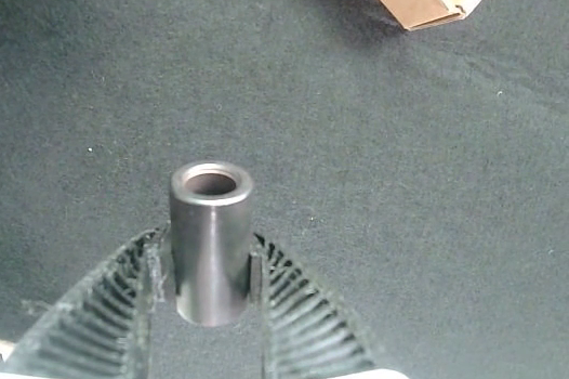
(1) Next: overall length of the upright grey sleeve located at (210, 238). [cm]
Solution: 4.1
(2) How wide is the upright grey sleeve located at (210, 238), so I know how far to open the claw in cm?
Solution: 1.9
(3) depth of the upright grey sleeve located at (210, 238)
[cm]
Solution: 11.2
